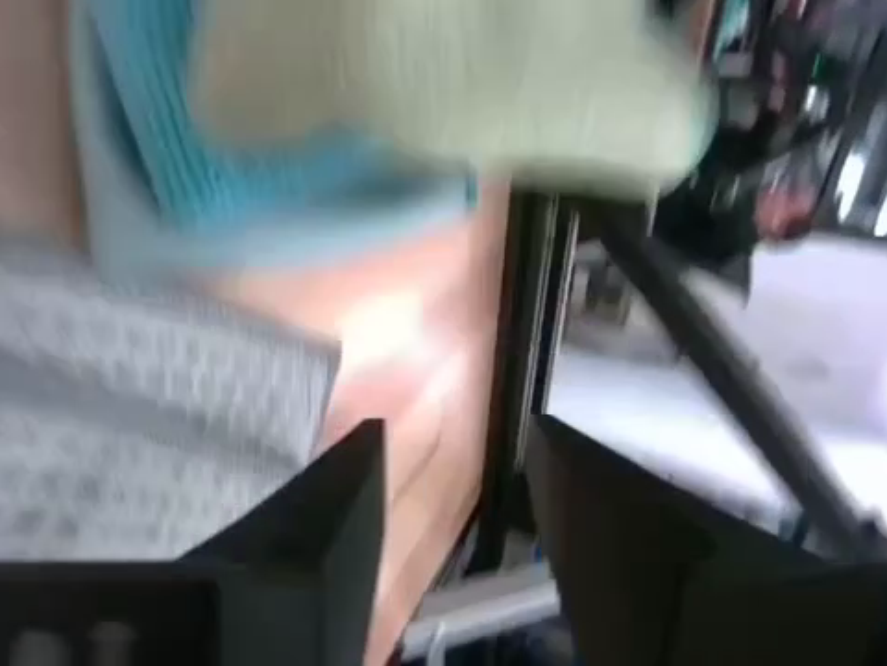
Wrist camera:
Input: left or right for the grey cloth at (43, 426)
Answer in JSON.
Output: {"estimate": "left"}
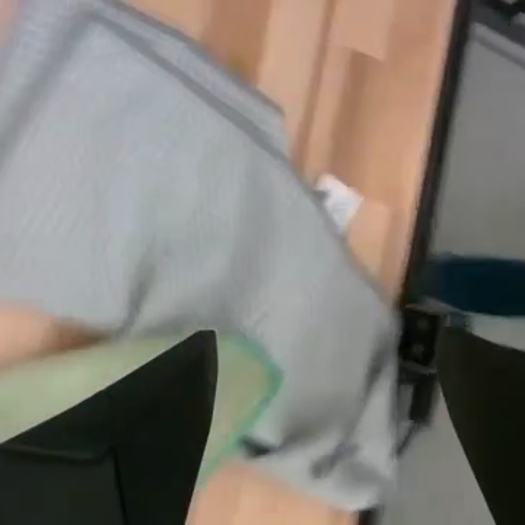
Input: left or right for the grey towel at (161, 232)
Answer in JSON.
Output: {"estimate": "left"}
